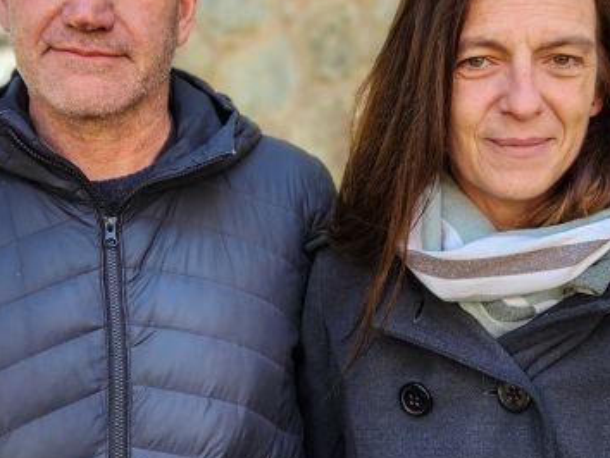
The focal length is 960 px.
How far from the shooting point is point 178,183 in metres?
1.52

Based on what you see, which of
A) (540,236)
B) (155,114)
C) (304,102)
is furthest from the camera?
(304,102)

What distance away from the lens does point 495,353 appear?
1.33 metres

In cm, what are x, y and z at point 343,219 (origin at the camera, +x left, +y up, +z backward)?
(-6, 2, -155)

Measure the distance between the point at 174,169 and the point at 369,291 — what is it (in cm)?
36

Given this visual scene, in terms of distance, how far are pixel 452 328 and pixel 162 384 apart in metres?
0.44

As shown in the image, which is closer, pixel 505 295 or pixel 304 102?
pixel 505 295

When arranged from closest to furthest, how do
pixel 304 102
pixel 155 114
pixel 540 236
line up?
pixel 540 236
pixel 155 114
pixel 304 102

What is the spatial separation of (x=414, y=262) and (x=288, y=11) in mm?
1736

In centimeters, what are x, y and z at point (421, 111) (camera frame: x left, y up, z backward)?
(-17, 17, -141)

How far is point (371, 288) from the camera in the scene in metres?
1.45

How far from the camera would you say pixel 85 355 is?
1.43m

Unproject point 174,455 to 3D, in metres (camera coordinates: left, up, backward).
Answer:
(0.19, -0.33, -1.43)

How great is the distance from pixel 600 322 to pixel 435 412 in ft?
0.87

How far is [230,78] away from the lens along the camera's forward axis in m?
3.22

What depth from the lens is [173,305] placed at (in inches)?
58.0

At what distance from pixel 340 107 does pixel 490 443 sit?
159 cm

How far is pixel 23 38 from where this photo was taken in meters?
1.52

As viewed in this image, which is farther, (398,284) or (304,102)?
(304,102)

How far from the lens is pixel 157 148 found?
1621 millimetres

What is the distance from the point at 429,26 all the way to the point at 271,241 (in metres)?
0.45

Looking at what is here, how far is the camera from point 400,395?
1.42 metres
